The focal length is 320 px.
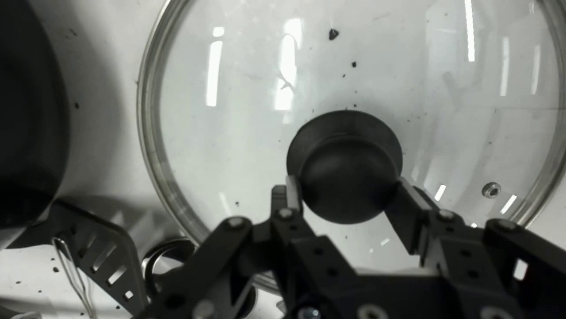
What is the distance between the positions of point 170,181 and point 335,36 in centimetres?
15.3

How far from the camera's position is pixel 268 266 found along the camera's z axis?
12.0cm

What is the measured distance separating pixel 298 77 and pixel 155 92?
0.095 m

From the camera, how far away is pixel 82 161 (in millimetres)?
247

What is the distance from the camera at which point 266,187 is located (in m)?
0.237

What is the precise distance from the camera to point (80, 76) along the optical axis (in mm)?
219

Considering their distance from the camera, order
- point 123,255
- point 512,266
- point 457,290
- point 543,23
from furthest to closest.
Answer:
point 123,255 → point 543,23 → point 512,266 → point 457,290

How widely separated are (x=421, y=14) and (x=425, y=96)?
0.161 feet

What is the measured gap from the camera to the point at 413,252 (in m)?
0.140

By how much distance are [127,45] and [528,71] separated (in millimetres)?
245

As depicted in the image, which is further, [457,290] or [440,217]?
[440,217]

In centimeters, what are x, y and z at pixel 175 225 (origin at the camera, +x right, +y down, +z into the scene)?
(-8.8, 5.2, 26.4)

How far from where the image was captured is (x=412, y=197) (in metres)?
0.143

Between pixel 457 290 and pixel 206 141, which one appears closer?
pixel 457 290

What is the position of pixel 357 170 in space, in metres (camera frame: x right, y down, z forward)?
(0.033, 0.004, 0.146)

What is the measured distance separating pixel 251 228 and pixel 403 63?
14.2 centimetres

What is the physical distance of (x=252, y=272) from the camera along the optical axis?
4.61 inches

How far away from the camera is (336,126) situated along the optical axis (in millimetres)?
161

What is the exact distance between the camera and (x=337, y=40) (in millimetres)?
192

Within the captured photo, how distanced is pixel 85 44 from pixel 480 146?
0.872 feet

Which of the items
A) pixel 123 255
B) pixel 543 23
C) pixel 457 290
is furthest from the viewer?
pixel 123 255

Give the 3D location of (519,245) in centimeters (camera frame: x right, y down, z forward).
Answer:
(7.8, 2.8, 10.8)

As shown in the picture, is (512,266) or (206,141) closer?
(512,266)
